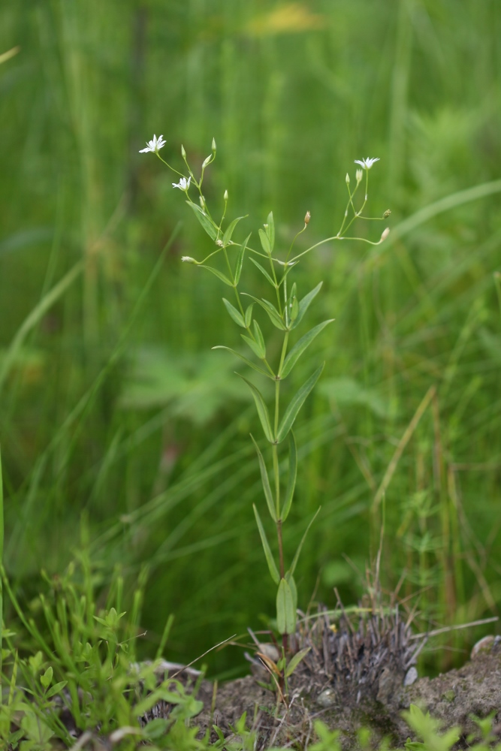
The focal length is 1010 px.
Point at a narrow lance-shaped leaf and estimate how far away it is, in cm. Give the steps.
Pixel: (265, 482)
Endpoints: (251, 435), (275, 521)
Size in pixels = √((275 − 251)² + (521 − 435)²) = 89 px
True size ≈ 3.8 cm
Distance = focal length × true size / size in pixels = 1010 × 3.8 / 89 = 43.1 cm
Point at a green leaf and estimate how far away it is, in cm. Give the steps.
Pixel: (290, 476)
Endpoints: (284, 520), (291, 430)
Size in pixels = √((291 − 284)² + (520 − 430)²) = 90 px
True size ≈ 3.8 cm
Distance = focal length × true size / size in pixels = 1010 × 3.8 / 90 = 42.6 cm
